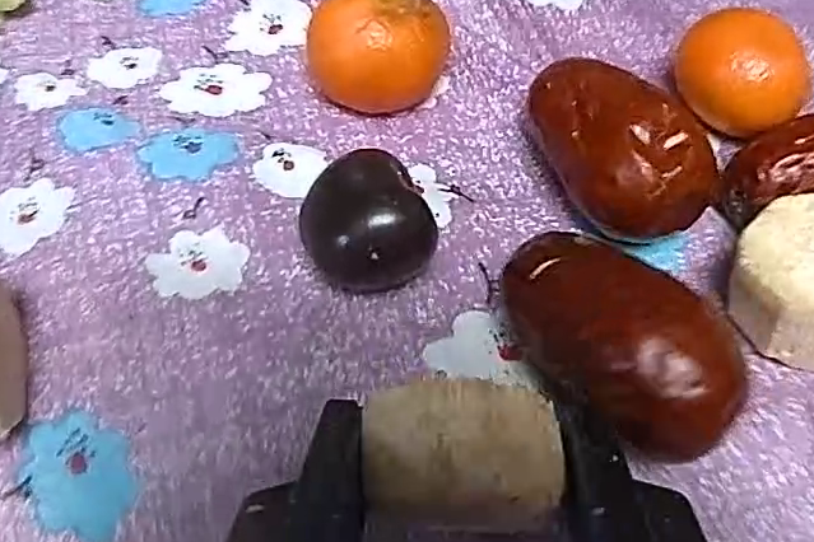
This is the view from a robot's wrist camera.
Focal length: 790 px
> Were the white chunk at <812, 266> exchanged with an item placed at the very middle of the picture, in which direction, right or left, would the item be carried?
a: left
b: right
b
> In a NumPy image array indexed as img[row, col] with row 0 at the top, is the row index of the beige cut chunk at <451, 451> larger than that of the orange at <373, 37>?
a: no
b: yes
b
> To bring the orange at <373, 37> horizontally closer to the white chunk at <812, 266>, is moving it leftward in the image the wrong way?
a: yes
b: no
a
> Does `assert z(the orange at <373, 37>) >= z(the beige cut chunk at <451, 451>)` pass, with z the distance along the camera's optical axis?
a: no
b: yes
b
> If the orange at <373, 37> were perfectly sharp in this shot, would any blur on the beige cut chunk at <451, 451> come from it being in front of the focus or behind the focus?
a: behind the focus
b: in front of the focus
b
